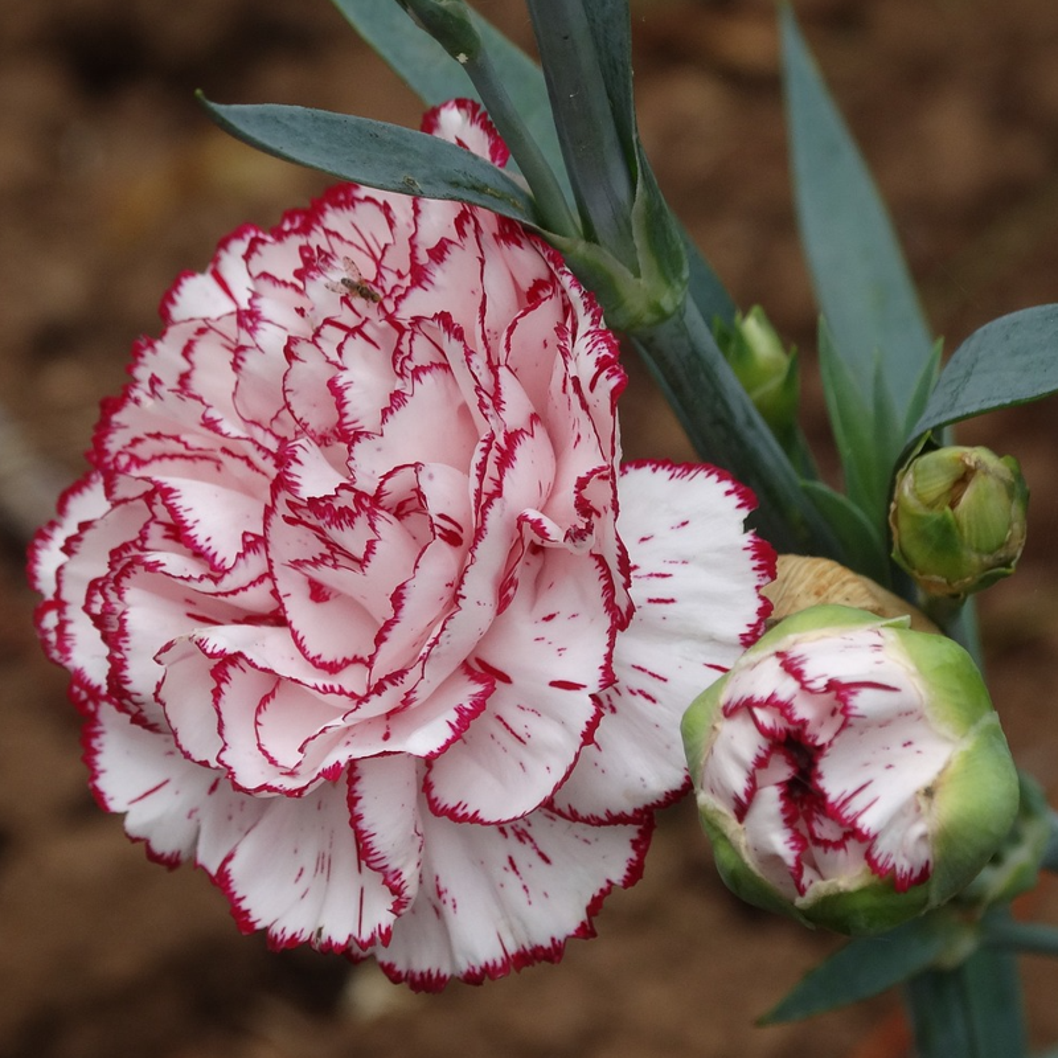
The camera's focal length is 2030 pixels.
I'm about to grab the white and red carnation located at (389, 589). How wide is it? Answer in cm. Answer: Approximately 5.7 centimeters
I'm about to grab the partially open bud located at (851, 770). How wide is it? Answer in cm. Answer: Approximately 2.2 centimeters
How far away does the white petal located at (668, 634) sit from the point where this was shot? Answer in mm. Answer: Approximately 145 millimeters
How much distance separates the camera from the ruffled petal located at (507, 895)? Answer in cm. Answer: Approximately 15.2 centimeters
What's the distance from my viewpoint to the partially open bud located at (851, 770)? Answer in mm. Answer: Approximately 136 millimeters
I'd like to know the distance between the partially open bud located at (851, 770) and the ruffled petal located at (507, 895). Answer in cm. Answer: Approximately 3.0 centimeters
